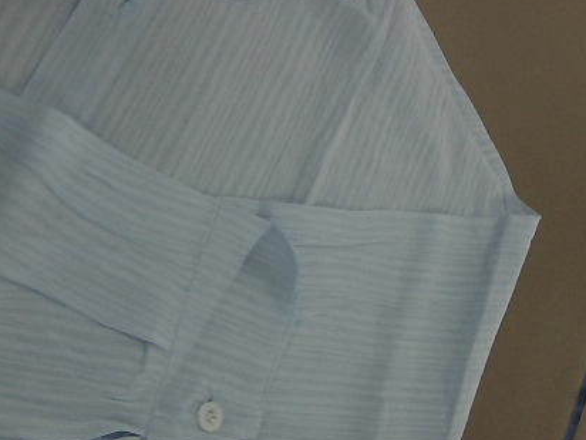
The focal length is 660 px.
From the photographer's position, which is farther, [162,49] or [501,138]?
[501,138]

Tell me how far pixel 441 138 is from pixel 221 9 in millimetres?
146

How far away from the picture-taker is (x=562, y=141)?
438 mm

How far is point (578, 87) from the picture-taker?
44.7cm

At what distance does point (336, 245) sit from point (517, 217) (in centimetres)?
12.8

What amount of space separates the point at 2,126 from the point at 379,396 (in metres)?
0.221

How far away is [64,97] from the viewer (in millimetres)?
265

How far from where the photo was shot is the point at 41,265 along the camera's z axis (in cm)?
25.6

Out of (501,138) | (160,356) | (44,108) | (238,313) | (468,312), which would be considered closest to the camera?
(44,108)

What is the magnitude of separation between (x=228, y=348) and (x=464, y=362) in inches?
5.82

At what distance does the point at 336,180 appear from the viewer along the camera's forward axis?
0.336 meters

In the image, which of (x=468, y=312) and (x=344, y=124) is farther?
(x=468, y=312)

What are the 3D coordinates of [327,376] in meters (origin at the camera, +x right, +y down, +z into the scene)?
(0.018, 0.079, 0.330)

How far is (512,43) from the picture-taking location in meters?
0.411

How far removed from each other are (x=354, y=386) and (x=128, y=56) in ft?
0.632

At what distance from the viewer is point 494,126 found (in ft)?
1.318

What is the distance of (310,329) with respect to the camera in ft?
1.066

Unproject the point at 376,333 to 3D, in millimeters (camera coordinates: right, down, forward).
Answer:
(44, 60, 346)

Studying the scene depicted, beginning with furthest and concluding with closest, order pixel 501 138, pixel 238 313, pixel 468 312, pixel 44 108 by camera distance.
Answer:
pixel 501 138, pixel 468 312, pixel 238 313, pixel 44 108

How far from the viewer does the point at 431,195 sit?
0.371 metres

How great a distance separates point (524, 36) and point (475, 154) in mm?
90

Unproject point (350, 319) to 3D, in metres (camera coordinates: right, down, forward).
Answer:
(0.030, 0.051, 0.338)
